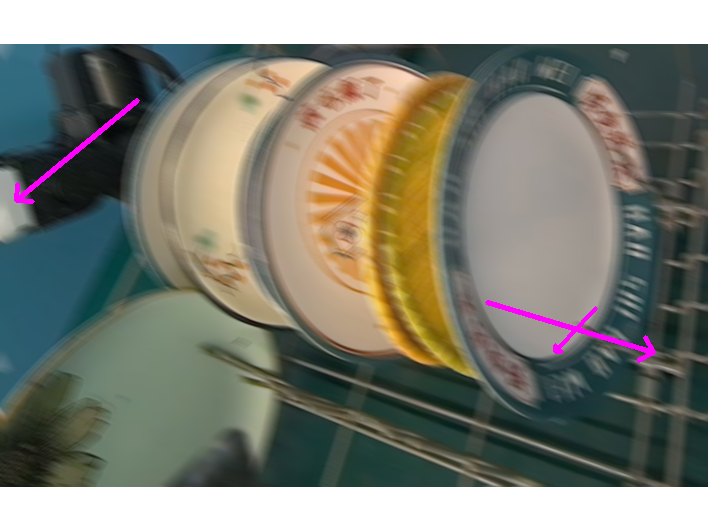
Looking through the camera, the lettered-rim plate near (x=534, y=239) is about 0.31 metres away.
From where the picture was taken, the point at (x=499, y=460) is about 0.41 metres away.
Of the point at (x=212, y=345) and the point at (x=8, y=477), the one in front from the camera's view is the point at (x=8, y=477).
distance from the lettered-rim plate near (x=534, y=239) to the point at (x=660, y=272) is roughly 0.12 metres
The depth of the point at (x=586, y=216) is 0.33 metres.
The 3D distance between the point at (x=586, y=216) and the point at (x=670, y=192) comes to 0.09 metres.
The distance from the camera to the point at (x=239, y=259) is 0.42 metres.
